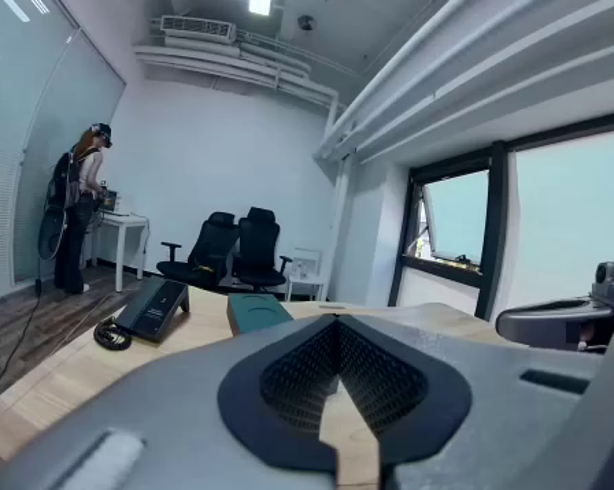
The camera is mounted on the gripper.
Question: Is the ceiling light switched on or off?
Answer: Switched on

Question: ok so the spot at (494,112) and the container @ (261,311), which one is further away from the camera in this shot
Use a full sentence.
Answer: Of the spot at (494,112) and the container @ (261,311), the one sitting further away is the spot at (494,112).

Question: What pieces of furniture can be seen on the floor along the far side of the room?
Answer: Two office chairs, a white table and a small white chair

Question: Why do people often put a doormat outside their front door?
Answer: It lets people wipe dirt and water off their shoes before going inside.

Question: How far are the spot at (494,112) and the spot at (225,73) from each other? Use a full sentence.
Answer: distance from the spot at (494,112) to the spot at (225,73) is roughly 2.89 metres

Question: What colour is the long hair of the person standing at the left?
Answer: The person's hair is reddish-orange.

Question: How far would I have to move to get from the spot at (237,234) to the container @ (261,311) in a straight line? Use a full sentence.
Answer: The straight-line distance between the spot at (237,234) and the container @ (261,311) is 1.91 metres.

